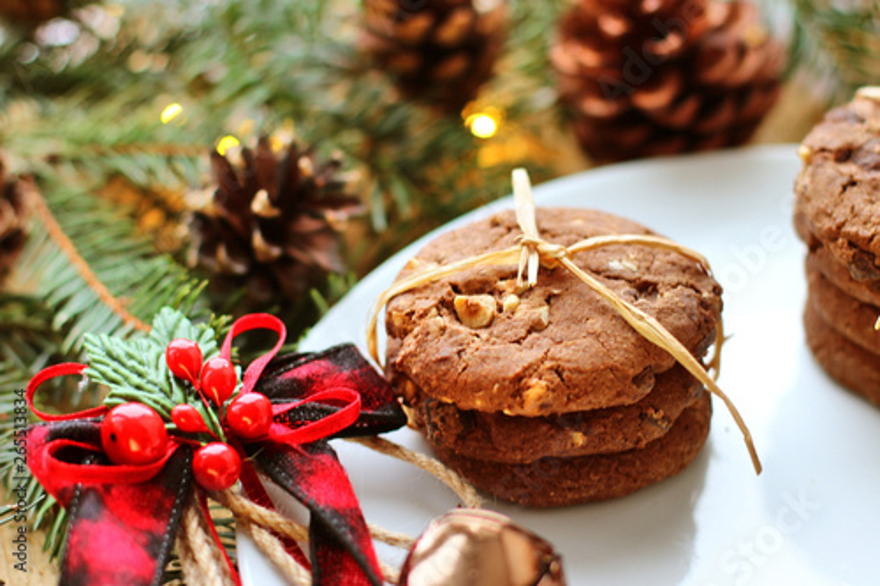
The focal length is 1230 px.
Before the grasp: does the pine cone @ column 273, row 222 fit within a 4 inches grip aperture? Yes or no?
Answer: Yes
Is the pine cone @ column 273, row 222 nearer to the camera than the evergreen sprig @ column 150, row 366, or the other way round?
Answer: The evergreen sprig
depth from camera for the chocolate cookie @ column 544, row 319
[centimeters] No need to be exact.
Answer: 26 centimeters
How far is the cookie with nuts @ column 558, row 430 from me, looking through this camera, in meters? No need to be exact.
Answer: 0.25 meters
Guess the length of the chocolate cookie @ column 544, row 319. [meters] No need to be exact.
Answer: 0.07 meters
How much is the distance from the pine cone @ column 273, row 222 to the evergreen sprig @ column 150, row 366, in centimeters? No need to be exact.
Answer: 6 centimeters
